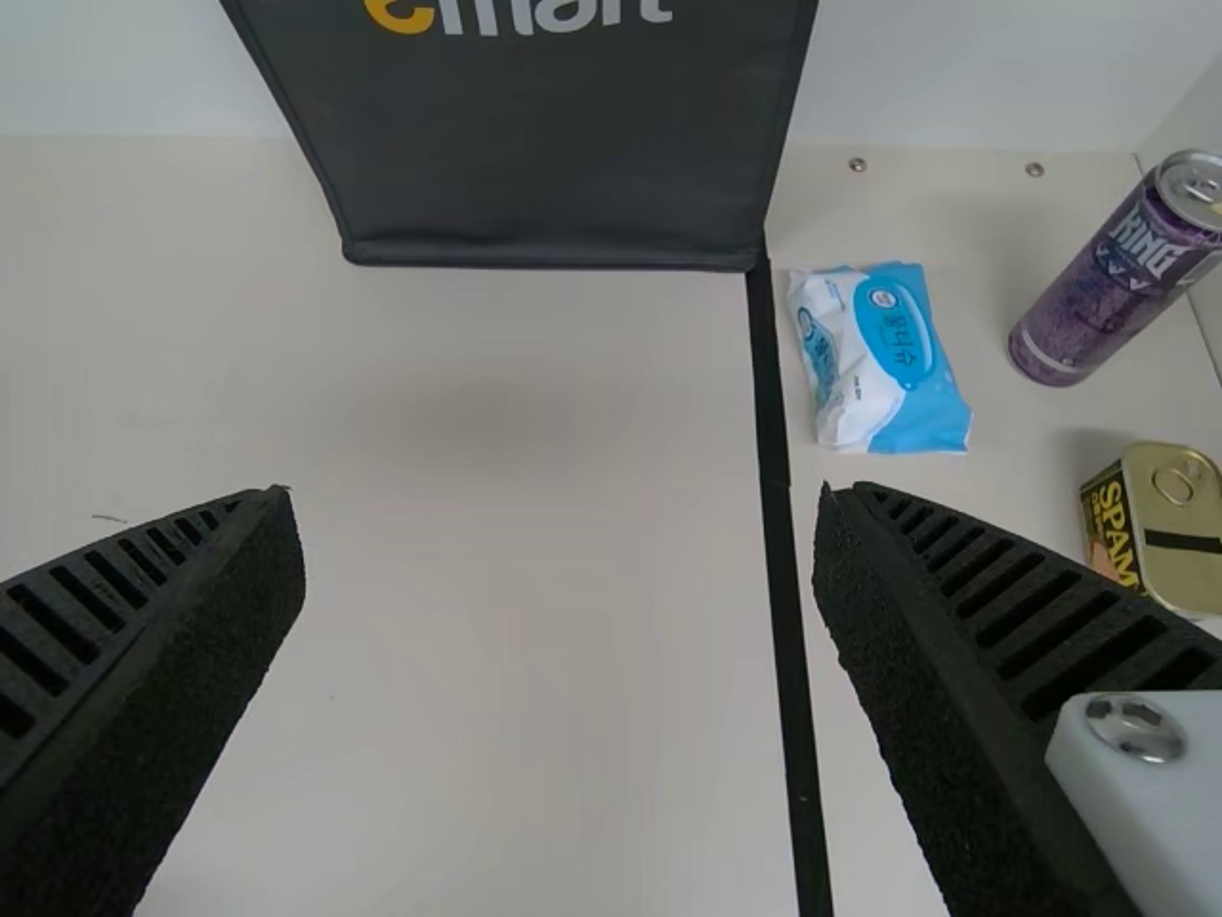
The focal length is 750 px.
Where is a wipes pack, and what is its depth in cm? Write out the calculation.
Pixel: (883, 362)
Opposite edges: (858, 267), (899, 454)
Apparent span = √((899 − 858)² + (454 − 267)²) = 191 px
Real span ≈ 12.1 cm
Depth = focal length × real span / apparent span = 750 × 12.1 / 191 = 47.5 cm
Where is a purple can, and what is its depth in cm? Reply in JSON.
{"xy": [1127, 268], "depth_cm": 40.5}
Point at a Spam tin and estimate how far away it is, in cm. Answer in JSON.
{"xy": [1159, 526], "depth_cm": 41.4}
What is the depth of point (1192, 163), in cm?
38.5
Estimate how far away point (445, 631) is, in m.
0.43
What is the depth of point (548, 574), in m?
0.44
